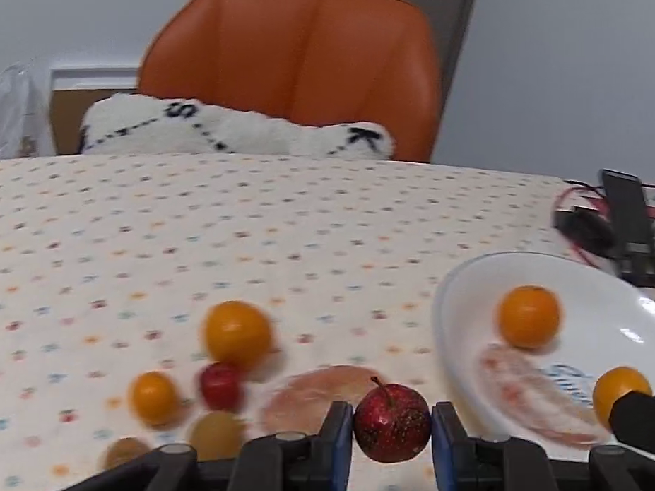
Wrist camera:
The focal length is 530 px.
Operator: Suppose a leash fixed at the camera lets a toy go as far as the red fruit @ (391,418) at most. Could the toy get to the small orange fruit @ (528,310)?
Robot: no
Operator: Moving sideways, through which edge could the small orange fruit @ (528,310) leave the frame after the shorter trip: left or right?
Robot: right
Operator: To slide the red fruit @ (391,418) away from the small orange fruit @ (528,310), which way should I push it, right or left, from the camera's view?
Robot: left
